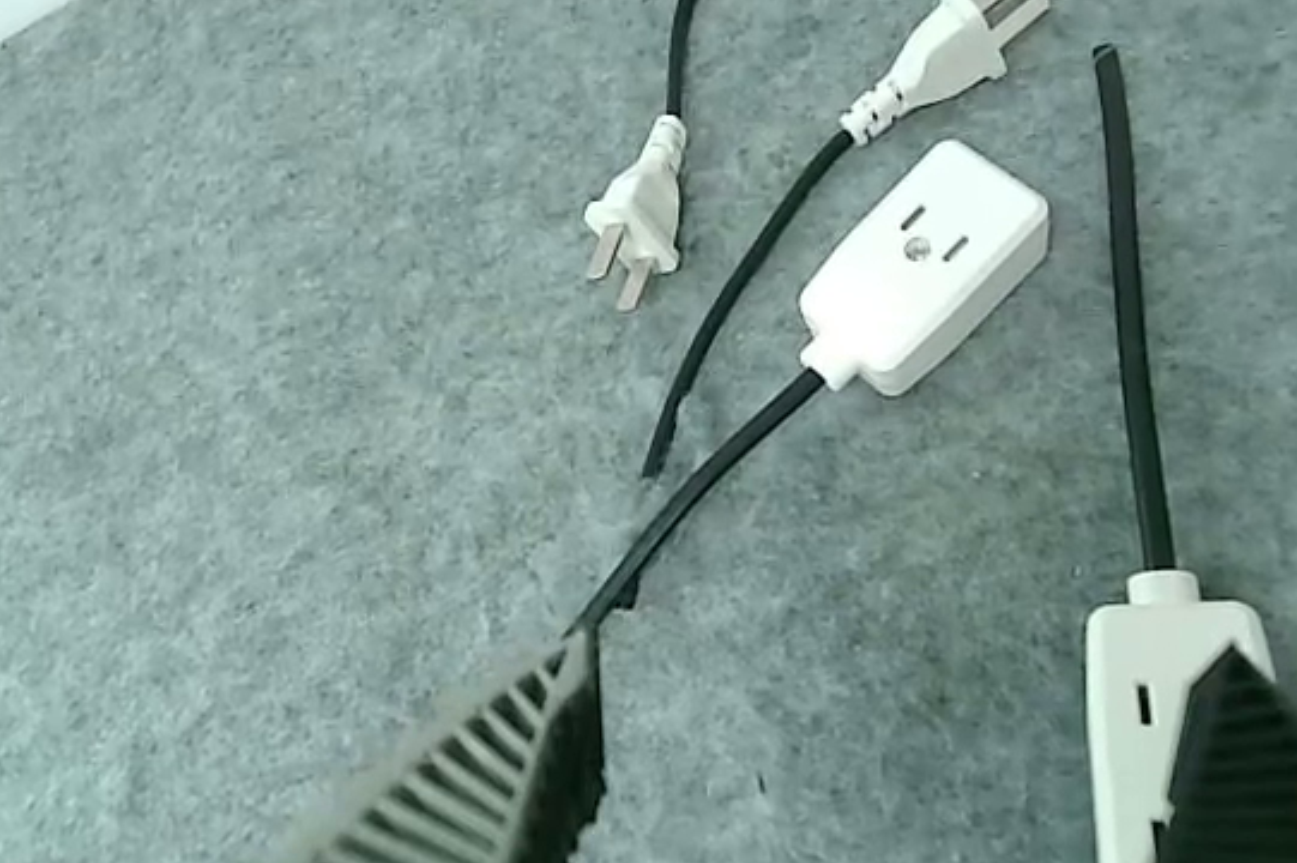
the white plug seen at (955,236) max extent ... 2 inches
